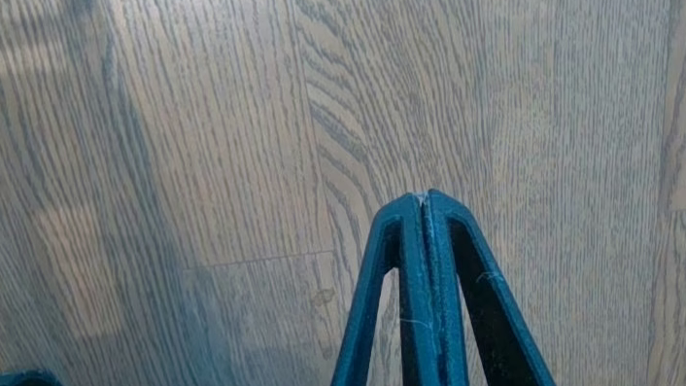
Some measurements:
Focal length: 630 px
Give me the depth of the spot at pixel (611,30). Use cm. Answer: ~42.5 cm.
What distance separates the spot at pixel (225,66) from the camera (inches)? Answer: ~17.8 in.
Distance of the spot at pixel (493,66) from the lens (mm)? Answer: ~439 mm.
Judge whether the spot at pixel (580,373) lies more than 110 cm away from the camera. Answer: No.
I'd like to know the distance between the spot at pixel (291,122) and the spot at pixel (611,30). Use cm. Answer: ~23.1 cm.
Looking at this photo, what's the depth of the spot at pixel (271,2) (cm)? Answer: ~43.6 cm.
